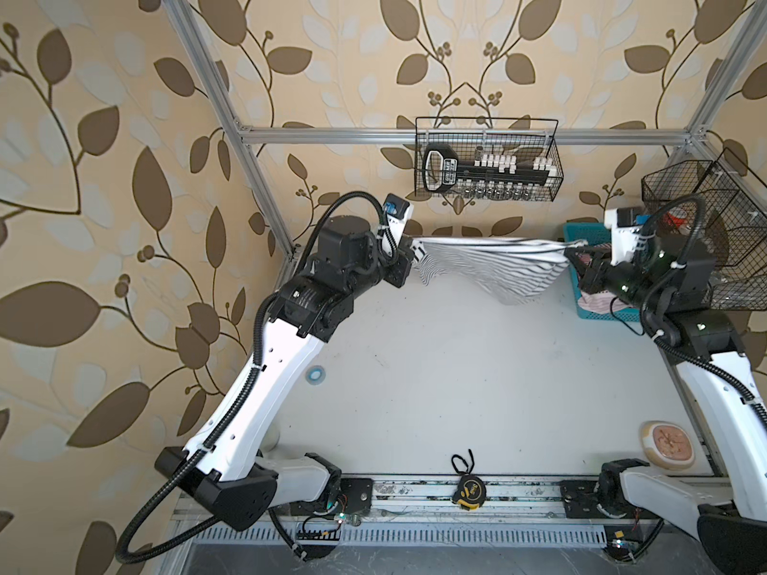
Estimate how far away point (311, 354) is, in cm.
44.2
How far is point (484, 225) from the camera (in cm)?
119.6
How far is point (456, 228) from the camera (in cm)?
121.1
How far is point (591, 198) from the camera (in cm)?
110.7
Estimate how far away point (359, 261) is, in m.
0.483
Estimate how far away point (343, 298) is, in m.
0.463
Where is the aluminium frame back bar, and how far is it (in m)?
(239, 136), 0.928 m
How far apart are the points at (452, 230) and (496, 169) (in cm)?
38.8
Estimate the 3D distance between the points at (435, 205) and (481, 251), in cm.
49.5
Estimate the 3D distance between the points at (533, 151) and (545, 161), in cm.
14.6
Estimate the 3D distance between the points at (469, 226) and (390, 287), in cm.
66.1
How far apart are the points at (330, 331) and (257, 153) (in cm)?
77.7
